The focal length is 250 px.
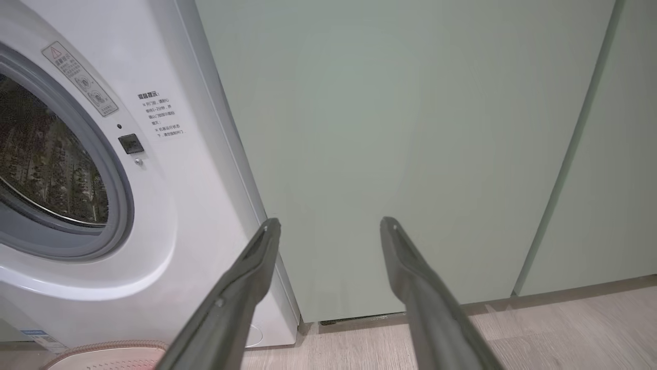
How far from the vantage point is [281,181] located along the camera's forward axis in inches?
13.36

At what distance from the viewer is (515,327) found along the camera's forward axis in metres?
0.543

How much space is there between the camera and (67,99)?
0.279 metres

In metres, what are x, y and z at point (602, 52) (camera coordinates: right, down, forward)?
(0.312, -0.177, 0.264)

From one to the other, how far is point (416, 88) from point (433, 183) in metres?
0.131

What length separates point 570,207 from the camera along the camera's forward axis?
0.385 m

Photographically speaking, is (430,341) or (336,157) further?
(336,157)

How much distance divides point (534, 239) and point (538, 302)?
27.8 cm

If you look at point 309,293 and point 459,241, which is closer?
point 459,241

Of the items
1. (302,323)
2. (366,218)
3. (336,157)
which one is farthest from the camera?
(302,323)

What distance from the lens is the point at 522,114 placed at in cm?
30.1

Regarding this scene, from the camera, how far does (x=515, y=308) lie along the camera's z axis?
1.904ft

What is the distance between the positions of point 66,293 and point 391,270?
0.653 m

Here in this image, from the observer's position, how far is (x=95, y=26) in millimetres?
224

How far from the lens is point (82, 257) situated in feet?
1.382

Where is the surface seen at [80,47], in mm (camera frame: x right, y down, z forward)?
(-247, -159, 232)

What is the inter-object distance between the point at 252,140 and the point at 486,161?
30.9 cm

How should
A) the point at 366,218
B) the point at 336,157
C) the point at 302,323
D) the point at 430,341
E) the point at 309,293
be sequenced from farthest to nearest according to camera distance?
the point at 302,323 > the point at 309,293 > the point at 366,218 > the point at 336,157 > the point at 430,341

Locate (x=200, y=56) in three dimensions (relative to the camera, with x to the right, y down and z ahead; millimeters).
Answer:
(-135, -158, 259)

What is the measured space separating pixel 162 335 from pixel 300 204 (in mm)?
452

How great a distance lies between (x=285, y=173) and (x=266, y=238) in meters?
0.247

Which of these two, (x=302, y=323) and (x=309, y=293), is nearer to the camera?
(x=309, y=293)

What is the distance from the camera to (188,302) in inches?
18.07
